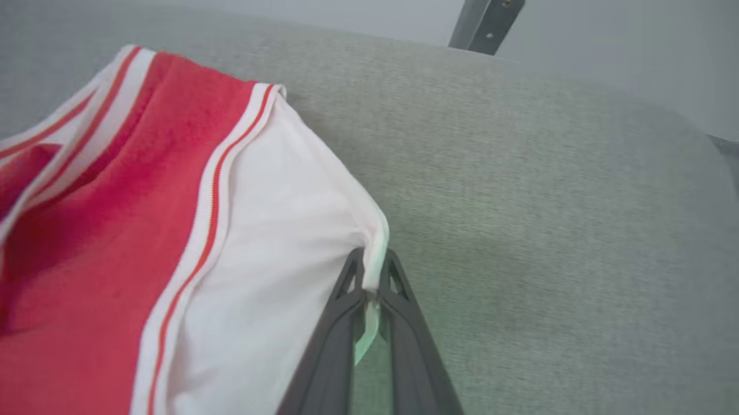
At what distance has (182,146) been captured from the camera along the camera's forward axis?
181mm

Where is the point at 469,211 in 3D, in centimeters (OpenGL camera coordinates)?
(6.7, -0.4, -18.9)

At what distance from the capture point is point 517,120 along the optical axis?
0.222 m

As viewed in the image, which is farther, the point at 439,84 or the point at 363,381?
the point at 439,84

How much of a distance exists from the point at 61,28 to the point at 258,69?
0.545 ft

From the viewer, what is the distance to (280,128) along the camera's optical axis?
0.600 ft

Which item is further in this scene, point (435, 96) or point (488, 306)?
point (435, 96)

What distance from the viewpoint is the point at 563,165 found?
0.214m

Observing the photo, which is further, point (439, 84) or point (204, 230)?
point (439, 84)

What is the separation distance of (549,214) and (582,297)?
0.190 ft

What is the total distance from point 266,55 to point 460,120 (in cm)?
15.6

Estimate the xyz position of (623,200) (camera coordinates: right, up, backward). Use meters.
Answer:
(0.196, 0.004, -0.213)

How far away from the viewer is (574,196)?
0.206 m

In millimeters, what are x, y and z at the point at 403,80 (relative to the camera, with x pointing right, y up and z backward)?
(28, 97, -220)

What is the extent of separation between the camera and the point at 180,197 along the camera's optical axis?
0.174 metres

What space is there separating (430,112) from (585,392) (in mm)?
207

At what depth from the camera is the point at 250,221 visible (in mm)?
166

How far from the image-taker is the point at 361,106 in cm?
20.9

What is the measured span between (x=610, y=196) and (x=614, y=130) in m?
0.067

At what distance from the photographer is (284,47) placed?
22.2cm

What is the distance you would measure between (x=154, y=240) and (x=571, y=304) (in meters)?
0.263
